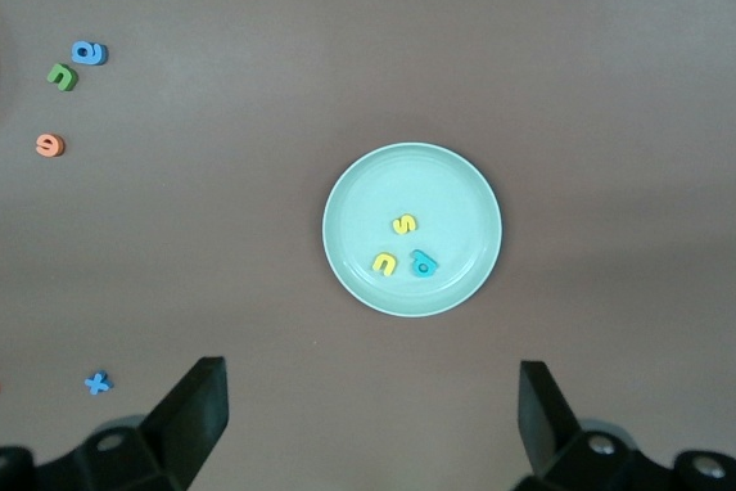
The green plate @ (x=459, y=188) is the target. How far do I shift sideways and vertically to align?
Right by 0.069 metres and up by 0.017 metres.
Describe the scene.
A light turquoise plate sits on a plain grey-brown surface with two yellow letter-shaped pieces and one blue one on it. More small colourful pieces in blue, green and orange lie on the left side. Two black gripper fingers reach in from the bottom corners.
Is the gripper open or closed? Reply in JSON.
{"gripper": "open"}
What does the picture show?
It shows a turquoise plate holding small letter-shaped pieces, with more pieces scattered to the left and a black gripper at the bottom.
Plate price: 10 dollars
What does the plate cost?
10 dollars
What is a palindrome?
A palindrome is a word or phrase that reads the same forwards and backwards.
